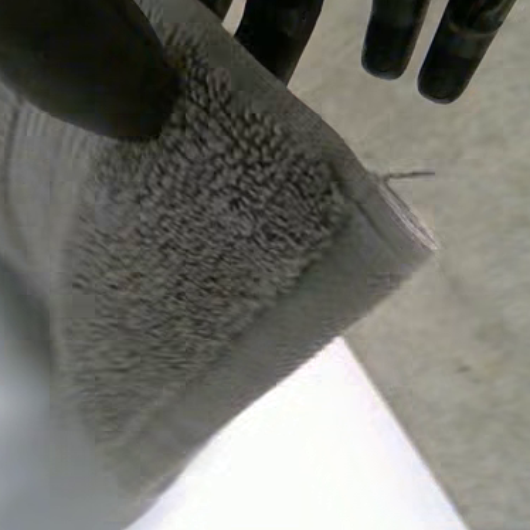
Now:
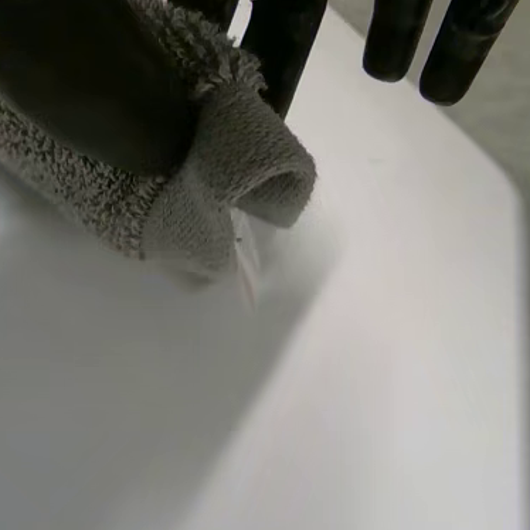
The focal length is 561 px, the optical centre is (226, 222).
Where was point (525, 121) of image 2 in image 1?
out of view
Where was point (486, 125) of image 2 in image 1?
out of view
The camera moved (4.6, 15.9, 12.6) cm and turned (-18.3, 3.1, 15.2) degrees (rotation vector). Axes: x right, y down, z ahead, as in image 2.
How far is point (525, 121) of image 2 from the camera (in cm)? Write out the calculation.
Match in image 1: out of view, so can't triangulate
Estimated depth: about 58.4 cm
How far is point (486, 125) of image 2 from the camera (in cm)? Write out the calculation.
Match in image 1: out of view, so can't triangulate
Estimated depth: about 60.1 cm
